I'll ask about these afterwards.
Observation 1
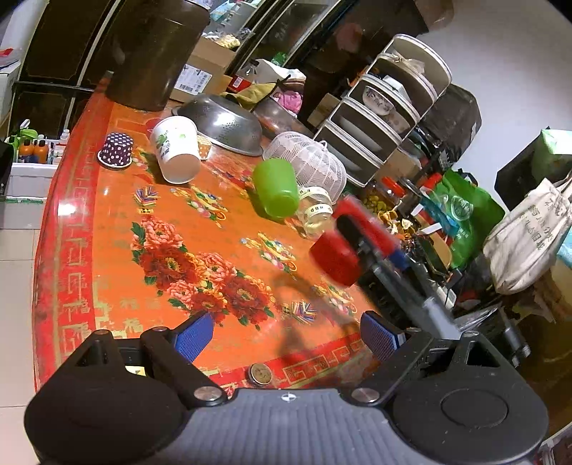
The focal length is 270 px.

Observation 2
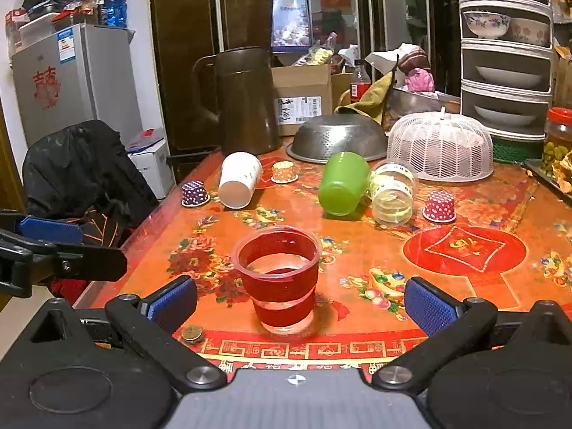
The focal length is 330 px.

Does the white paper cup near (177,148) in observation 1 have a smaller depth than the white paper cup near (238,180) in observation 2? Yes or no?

Yes

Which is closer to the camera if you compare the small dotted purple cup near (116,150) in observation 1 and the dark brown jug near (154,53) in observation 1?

small dotted purple cup

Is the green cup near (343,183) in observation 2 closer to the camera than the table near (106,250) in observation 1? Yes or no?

No

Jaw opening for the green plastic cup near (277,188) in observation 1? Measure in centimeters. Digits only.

6.5

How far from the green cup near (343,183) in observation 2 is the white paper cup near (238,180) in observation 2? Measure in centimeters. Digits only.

15.5

